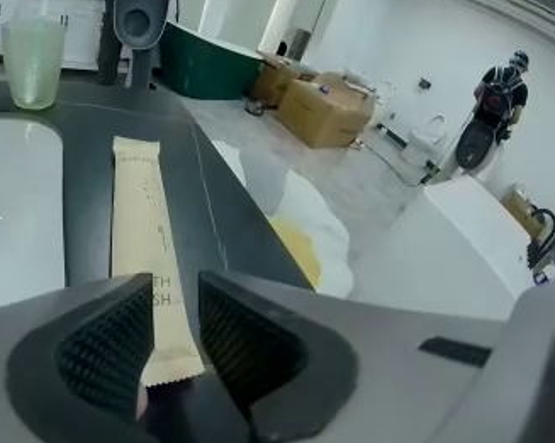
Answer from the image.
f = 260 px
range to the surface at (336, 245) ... 120 cm
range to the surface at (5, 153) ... 14 cm
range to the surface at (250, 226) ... 25 cm
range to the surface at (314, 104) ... 241 cm
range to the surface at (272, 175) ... 128 cm
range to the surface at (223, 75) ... 223 cm
